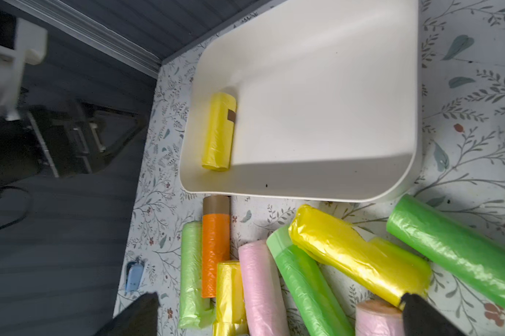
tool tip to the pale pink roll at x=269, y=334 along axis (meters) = 0.118
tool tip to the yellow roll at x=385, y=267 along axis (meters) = 0.108
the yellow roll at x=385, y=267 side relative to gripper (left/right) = right
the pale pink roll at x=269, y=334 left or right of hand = left
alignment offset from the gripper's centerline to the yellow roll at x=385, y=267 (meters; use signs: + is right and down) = [0.096, 0.095]
